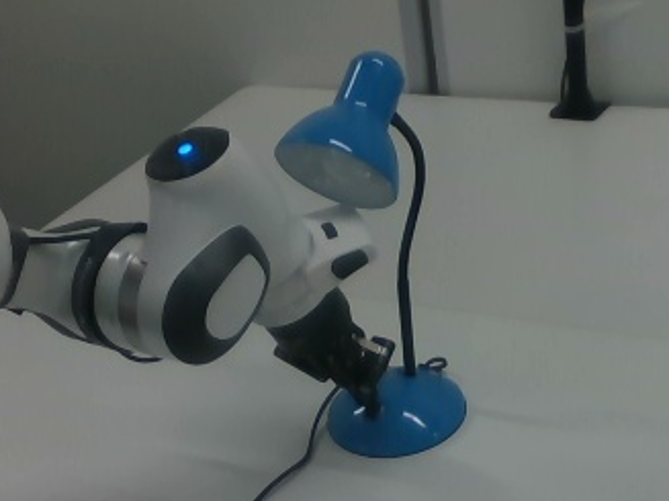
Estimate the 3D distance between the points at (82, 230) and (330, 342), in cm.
23.2
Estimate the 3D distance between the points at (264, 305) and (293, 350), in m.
0.076
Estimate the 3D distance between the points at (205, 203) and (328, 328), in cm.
19.2
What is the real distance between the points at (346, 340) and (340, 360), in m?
0.031
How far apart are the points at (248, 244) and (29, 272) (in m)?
0.167
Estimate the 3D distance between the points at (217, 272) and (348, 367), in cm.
24.3
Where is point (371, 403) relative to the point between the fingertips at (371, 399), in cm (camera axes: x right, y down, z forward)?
0.0, 0.4, -1.3
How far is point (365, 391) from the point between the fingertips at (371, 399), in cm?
3.0
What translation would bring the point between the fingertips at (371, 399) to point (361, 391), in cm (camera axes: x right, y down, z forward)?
-0.9, -0.9, -3.0
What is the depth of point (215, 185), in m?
0.939
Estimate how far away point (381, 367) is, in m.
1.121
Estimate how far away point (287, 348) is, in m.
1.102
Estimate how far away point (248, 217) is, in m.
0.968
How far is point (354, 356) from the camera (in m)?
1.128
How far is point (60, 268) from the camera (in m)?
0.973
